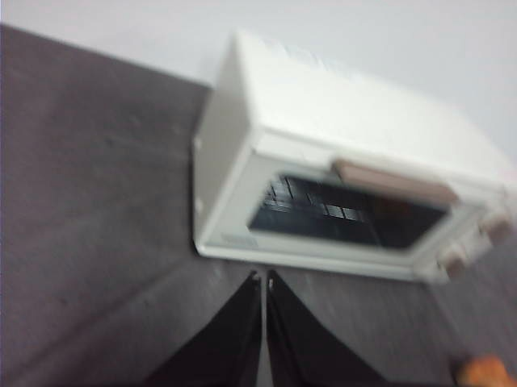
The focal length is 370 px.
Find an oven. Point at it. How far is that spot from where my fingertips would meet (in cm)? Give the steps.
Where the fingertips would meet: at (264, 267), depth ≈ 13.3 cm
Oven: at (323, 161), depth ≈ 31.4 cm
Ahead = object depth − fingertip depth = 31.4 − 13.3 = 18.1 cm
Right of the fingertips ≈ 5.1 cm
Down from the fingertips ≈ -5.5 cm
Distance = √(ahead² + right² + down²) = √(18.1² + 5.1² + (-5.5)²) = 19.6 cm
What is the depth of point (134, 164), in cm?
48.9
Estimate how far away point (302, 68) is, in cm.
41.4
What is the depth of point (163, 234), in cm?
42.6
